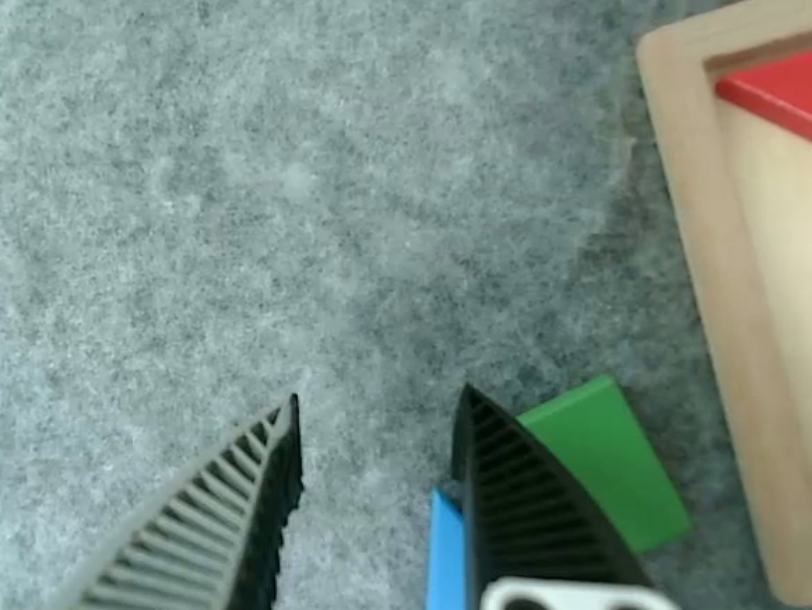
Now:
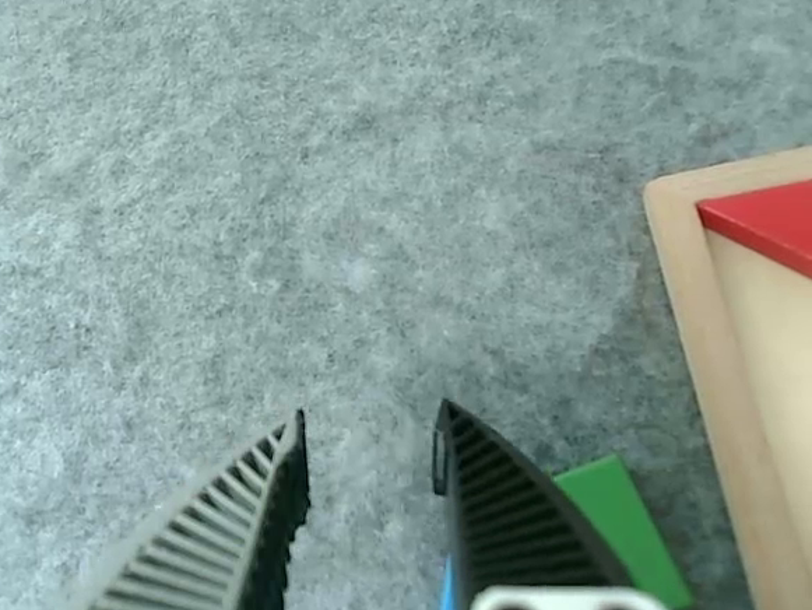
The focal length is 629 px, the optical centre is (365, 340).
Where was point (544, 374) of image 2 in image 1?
[525, 283]
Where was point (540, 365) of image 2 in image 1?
[520, 273]
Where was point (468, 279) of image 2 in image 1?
[430, 171]
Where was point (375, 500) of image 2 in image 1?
[347, 442]
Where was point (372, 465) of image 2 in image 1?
[339, 404]
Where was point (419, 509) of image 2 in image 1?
[397, 447]
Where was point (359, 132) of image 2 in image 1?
out of view
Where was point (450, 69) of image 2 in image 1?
out of view
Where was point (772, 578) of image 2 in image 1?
[773, 489]
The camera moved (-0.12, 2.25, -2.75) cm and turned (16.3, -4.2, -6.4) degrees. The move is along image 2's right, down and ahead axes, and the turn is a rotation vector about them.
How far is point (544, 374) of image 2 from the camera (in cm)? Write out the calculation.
Match in image 1: (525, 283)
Lens distortion: small
With the camera's turn undone = (525, 283) rotated by (-16.3, 4.2, 6.4) degrees = (574, 486)
Parallax in y = 486 - 374 = 112 px
Pixels from centre = 486 - 340 = 146 px
Depth = (focal length · move down - pixels from centre · move ahead) / parallax = (629 · 2.25 - 146 · (-2.75)) / 112 = (1415.25 - (-401.5)) / 112 = 1816.75 / 112 = 16.2 cm
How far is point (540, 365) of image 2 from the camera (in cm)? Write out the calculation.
Match in image 1: (520, 273)
Lens distortion: small
With the camera's turn undone = (520, 273) rotated by (-16.3, 4.2, 6.4) degrees = (569, 475)
Parallax in y = 475 - 365 = 110 px
Pixels from centre = 475 - 340 = 135 px
Depth = (focal length · move down - pixels from centre · move ahead) / parallax = (629 · 2.25 - 135 · (-2.75)) / 110 = (1415.25 - (-371.25)) / 110 = 1786.5 / 110 = 16.2 cm
